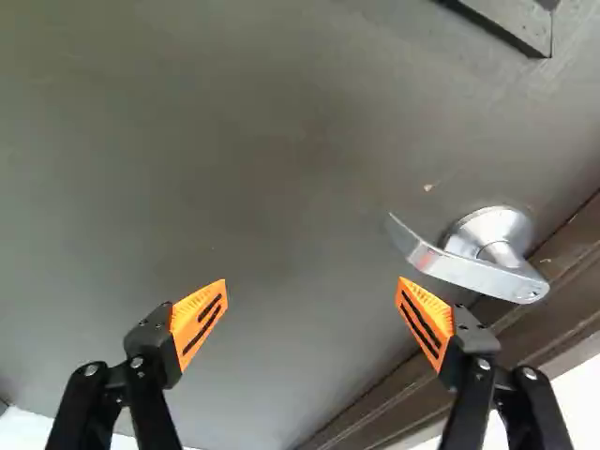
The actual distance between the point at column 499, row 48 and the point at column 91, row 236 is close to 42 cm.
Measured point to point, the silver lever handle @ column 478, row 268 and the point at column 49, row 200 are 42 cm apart.
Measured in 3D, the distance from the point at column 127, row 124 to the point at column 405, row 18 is 23 cm.
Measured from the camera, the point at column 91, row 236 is 25 cm away.
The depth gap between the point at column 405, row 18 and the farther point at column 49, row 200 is 9 cm.
